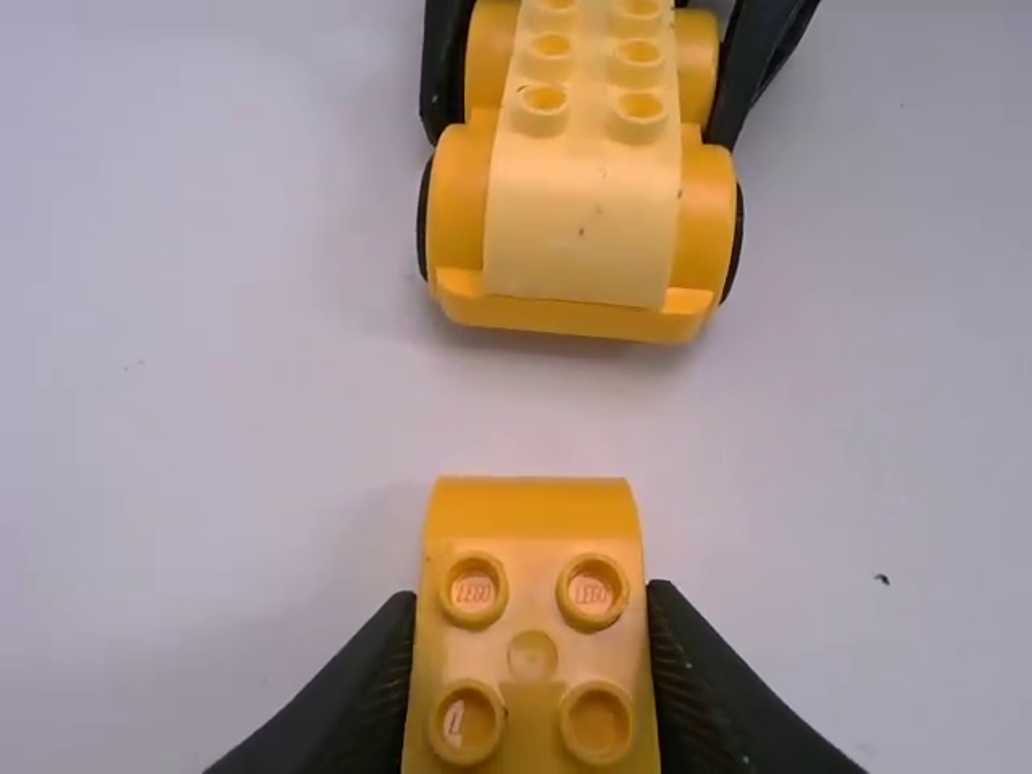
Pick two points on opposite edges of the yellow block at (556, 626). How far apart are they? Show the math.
Real span: about 3.0 cm
Endpoints: (416, 626), (645, 626)
Span in pixels = 645 - 416 = 229 px
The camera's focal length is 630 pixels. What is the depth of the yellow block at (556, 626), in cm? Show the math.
Distance from the camera = focal length * real span / span in pixels = 630 * 3.0 / 229 = 8.3 cm
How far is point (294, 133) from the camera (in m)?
0.16
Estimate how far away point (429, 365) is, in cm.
12.8
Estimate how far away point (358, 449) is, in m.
0.12
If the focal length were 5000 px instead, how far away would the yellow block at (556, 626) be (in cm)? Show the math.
Distance from the camera = focal length * real span / span in pixels = 5000 * 3.0 / 229 = 65.5 cm
